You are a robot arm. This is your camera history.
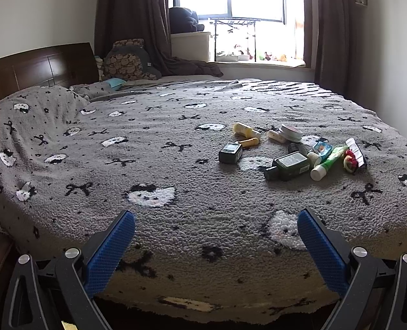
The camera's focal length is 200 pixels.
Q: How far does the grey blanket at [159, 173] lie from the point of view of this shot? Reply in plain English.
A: In this image, the depth of the grey blanket at [159, 173] is roughly 0.42 m.
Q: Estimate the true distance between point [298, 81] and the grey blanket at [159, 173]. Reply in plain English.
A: From point [298, 81] to the grey blanket at [159, 173] it is 1.79 m.
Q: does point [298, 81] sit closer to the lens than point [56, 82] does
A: no
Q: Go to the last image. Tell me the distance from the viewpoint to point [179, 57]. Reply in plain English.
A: The distance between the lens and point [179, 57] is 1.69 m.
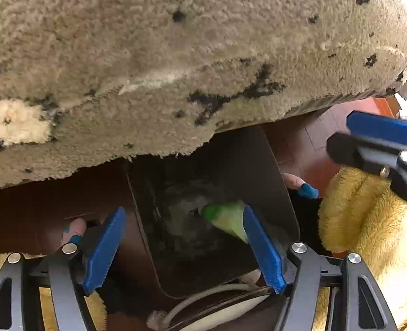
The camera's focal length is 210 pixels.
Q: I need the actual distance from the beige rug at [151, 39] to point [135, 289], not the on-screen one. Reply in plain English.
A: Measured point to point, the beige rug at [151, 39] and point [135, 289] are 0.47 m apart.
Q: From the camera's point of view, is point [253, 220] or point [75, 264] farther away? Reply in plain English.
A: Of point [75, 264] and point [253, 220], the more distant from the viewpoint is point [253, 220].
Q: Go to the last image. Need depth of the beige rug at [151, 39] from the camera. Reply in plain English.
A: From where the picture was taken, the beige rug at [151, 39] is about 0.09 m away.
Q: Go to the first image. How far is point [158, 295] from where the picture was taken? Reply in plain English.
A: Relative to the camera, point [158, 295] sits at a depth of 0.28 m.
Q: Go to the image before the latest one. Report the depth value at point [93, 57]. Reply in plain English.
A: The photo places point [93, 57] at a depth of 1.46 m.
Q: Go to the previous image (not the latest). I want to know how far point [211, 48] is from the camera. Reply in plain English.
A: From where the picture was taken, point [211, 48] is about 1.73 m away.
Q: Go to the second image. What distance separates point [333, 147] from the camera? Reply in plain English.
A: The camera is separated from point [333, 147] by 0.10 m.
